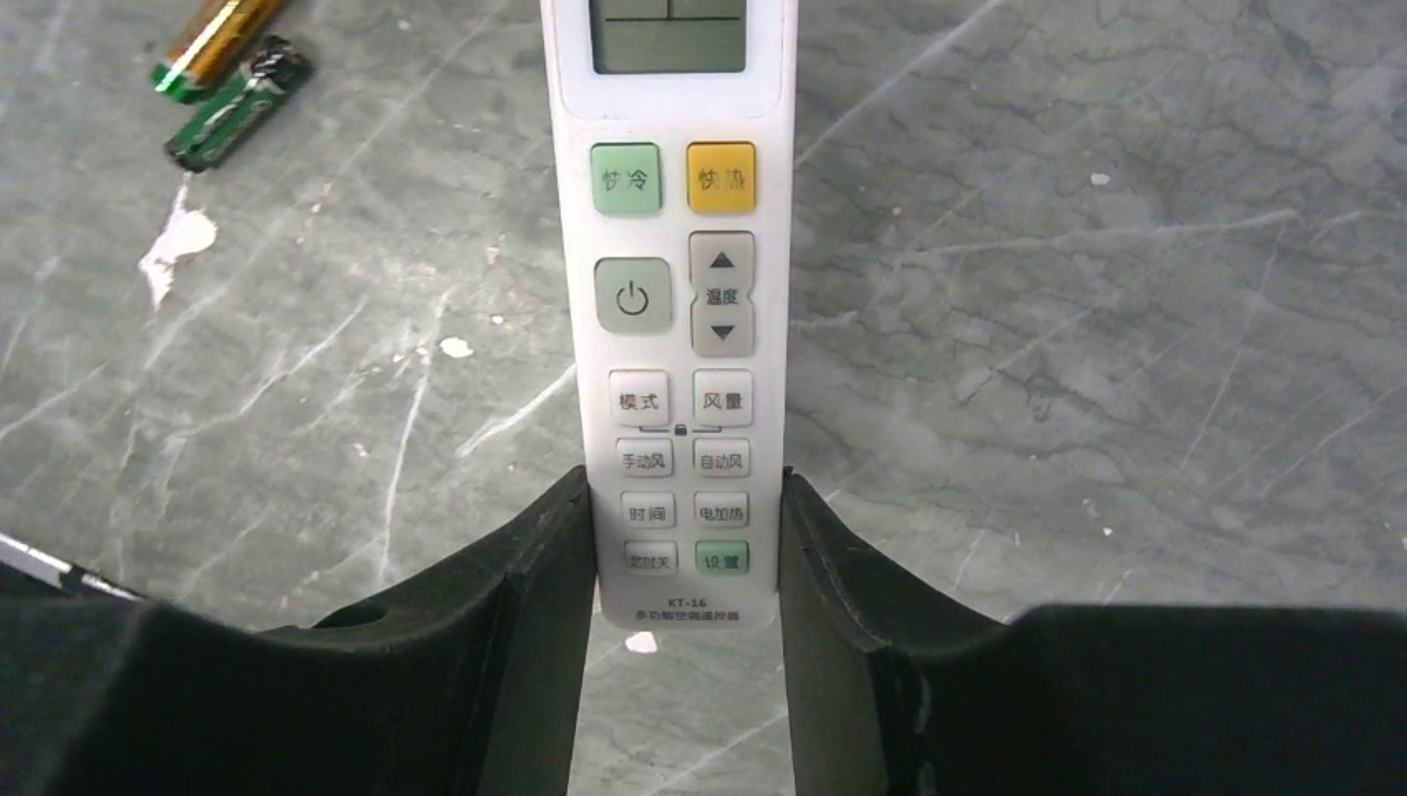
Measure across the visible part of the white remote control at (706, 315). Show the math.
Actual size ≈ 3.4 cm
Edge pixels: (571, 315), (787, 315)
Size in the image = 787 - 571 = 216 px
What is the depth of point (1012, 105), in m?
0.169
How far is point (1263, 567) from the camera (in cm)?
20.0
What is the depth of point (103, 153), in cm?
19.3
